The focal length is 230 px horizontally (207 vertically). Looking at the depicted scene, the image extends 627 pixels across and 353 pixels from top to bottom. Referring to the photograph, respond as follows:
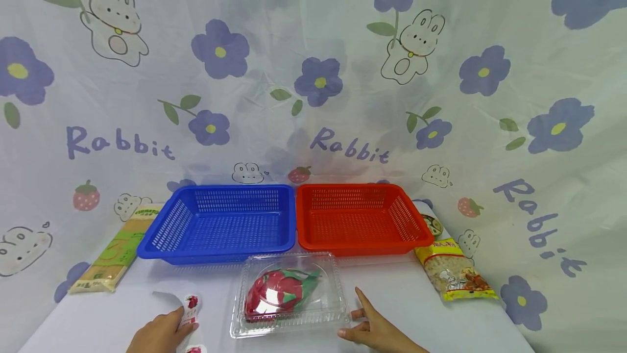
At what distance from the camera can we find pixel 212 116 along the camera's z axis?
569mm

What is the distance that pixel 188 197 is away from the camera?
685mm

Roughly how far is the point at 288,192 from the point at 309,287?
0.294 metres

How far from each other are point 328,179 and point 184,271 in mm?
475

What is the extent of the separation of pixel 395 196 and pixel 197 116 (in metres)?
0.640

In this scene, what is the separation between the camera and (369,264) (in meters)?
0.605

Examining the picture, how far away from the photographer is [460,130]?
644mm

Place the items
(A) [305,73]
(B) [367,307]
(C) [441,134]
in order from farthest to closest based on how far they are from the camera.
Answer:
(C) [441,134] > (A) [305,73] > (B) [367,307]

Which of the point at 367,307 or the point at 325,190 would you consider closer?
the point at 367,307

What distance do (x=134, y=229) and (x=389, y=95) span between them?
800 mm

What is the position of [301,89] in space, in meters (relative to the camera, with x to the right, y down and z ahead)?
(-0.043, -0.231, 0.542)

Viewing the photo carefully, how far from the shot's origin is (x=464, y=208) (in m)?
0.674

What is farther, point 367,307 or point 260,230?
point 260,230

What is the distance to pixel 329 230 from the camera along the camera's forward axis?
71.6 centimetres

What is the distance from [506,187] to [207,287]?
2.453 ft

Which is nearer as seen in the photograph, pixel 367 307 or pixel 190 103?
pixel 367 307

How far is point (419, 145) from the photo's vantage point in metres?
0.693

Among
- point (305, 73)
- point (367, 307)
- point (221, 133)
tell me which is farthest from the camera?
point (221, 133)

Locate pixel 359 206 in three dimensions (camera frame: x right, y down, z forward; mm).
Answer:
(141, 118, 785)

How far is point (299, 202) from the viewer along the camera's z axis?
0.663 metres

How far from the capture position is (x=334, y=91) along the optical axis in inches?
21.70

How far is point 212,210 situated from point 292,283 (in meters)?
0.410

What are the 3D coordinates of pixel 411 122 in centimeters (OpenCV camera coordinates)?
(25.7, -16.5, 63.0)
